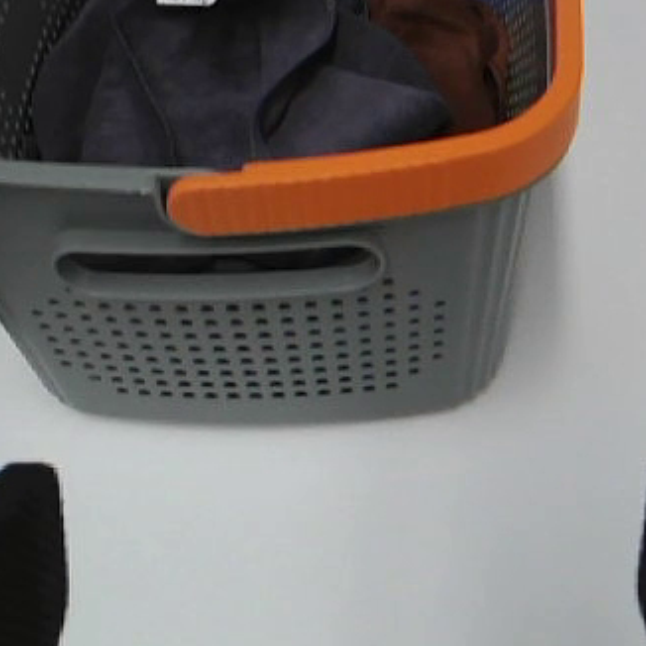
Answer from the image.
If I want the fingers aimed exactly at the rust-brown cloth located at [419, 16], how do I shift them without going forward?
right by 0.043 m; up by 0.014 m
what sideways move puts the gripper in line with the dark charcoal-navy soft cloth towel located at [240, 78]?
left by 0.053 m
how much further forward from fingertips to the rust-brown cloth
approximately 0.441 m
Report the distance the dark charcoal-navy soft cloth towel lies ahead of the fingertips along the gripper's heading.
approximately 0.427 m
